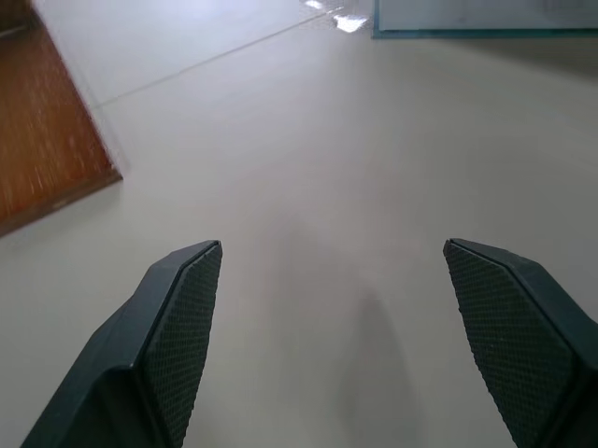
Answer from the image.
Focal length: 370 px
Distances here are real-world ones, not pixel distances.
dist point (170, 325) to point (54, 232): 14 cm
dist point (509, 365) to point (374, 30): 23 cm
dist point (47, 49) to point (63, 198): 15 cm
measured depth of point (509, 365): 7 cm
